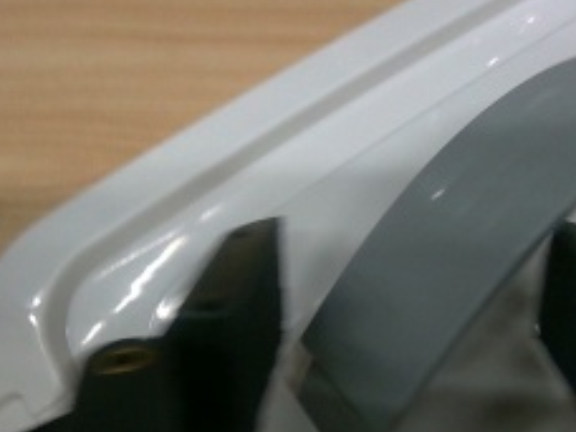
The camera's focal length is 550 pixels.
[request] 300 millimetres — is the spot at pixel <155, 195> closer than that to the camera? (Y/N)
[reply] Y
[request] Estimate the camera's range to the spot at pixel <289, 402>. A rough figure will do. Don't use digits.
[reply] One hundred four millimetres
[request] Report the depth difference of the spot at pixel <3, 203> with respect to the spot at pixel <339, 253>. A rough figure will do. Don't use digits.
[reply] Twenty-six millimetres
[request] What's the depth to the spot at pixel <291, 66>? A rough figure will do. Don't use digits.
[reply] One hundred sixty-three millimetres
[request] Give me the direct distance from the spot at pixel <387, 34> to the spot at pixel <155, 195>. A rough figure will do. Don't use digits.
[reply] Eighty-four millimetres
